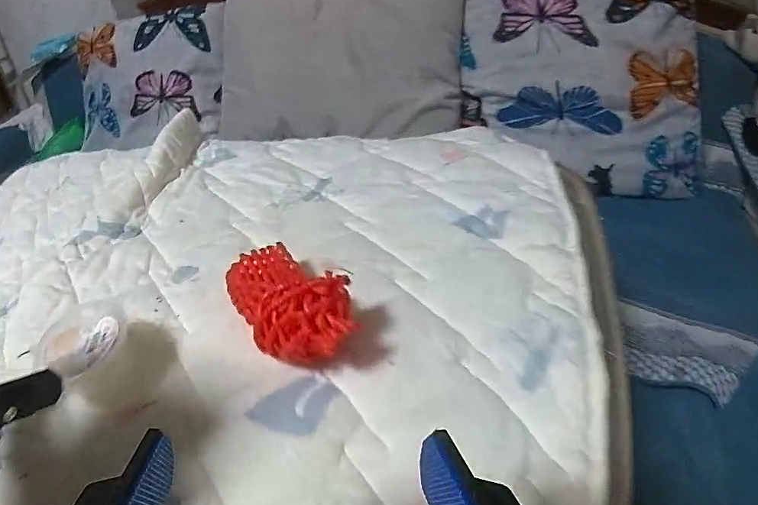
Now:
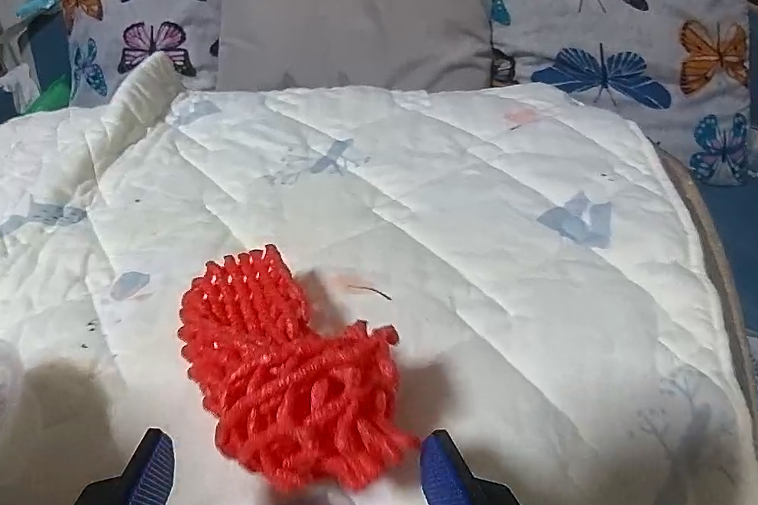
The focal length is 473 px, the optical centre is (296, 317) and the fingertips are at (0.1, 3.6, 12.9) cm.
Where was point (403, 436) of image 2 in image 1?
[352, 322]
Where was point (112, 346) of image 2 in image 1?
[175, 310]
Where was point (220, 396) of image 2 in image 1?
[255, 310]
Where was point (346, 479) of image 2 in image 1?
[323, 344]
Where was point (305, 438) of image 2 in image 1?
[302, 322]
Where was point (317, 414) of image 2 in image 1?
[307, 309]
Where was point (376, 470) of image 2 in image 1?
[338, 337]
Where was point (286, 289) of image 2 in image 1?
[289, 264]
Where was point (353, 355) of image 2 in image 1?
[324, 281]
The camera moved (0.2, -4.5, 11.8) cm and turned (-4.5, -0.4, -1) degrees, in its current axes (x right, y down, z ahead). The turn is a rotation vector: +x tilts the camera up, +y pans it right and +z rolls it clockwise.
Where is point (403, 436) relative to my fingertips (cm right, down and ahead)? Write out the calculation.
Match in image 1: (352, 322)
Lens distortion: small
Corrected for the turn = (352, 322) rotated by (4.5, 0.4, 1) degrees = (356, 286)
Disparity in y = 286 - 436 = -150 px
Pixels from centre = 286 - 317 = -31 px
Depth = (focal length × move down - pixels from centre × move ahead) / disparity = (473 × (-4.5) - (-31) × 11.8) / (-150) = (-2128.5 - (-365.8)) / (-150) = -1762.7 / (-150) = 11.8 cm
Right of the camera ≈ 2.8 cm
Down from the camera ≈ 3.1 cm
Offset = (right, down, depth) - fingertips = (2.8, 3.1, 11.8) - (0.1, 3.6, 12.9) = (2.7, -0.5, -1.1) cm
Would the fingertips close on that exact spot? maybe
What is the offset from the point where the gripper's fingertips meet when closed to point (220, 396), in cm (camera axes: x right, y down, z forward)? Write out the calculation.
Match in image 1: (255, 310)
Lens distortion: small
Corrected for the turn = (255, 310) rotated by (4.5, 0.4, 1) degrees = (259, 272)
Disparity in y = 272 - 396 = -124 px
Pixels from centre = 272 - 317 = -45 px
Depth = (focal length × move down - pixels from centre × move ahead) / disparity = (473 × (-4.5) - (-45) × 11.8) / (-124) = (-2128.5 - (-531)) / (-124) = -1597.5 / (-124) = 12.9 cm
Right of the camera = (x - centre x) × depth / focal length = (220 - 296) × 12.9 / 473 = -2.1 cm
Down from the camera = (y - centre y) × depth / focal length = (396 - 317) × 12.9 / 473 = 2.2 cm
Offset = (right, down, depth) - fingertips = (-2.1, 2.2, 12.9) - (0.1, 3.6, 12.9) = (-2.2, -1.4, 0.0) cm
Would the fingertips close on that exact spot? maybe
